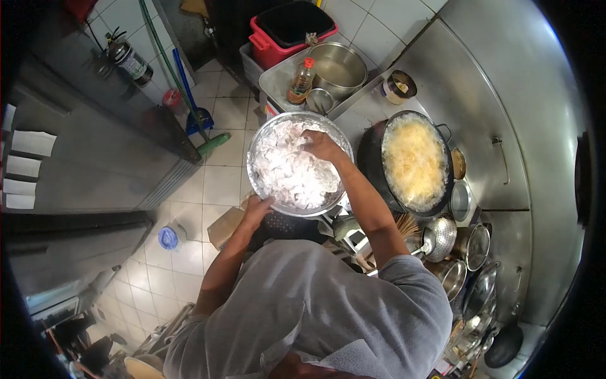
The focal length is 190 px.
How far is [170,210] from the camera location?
50.84 inches

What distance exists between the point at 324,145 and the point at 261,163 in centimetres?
21.4

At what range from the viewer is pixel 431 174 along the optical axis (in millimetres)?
666

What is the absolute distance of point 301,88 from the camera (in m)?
0.70

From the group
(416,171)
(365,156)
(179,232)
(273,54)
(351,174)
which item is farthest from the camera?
(179,232)

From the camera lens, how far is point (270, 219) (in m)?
1.44

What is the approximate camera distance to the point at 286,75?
0.81 metres

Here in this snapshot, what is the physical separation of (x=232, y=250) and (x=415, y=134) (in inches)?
31.02

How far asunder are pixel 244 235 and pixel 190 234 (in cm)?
104.1

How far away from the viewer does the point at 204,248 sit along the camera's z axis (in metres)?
1.29

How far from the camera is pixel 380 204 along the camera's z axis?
1.400 ft

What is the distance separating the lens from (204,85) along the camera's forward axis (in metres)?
1.36

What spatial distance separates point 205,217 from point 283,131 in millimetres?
1042

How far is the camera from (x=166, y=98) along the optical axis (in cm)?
113.5

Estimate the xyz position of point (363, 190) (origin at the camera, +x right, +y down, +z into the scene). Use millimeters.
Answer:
(163, 25, 440)

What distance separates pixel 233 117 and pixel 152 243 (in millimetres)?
1244

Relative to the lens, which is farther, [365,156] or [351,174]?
[365,156]

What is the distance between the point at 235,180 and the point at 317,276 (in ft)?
3.98

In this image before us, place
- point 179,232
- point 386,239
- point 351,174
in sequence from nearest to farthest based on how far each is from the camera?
point 386,239 → point 351,174 → point 179,232

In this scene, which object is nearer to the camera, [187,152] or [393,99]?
[393,99]

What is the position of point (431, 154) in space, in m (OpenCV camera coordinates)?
(0.585, -0.108, 0.671)

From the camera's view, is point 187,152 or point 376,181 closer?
point 376,181

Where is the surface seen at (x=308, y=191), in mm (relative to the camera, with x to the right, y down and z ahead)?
(44, 38, 623)
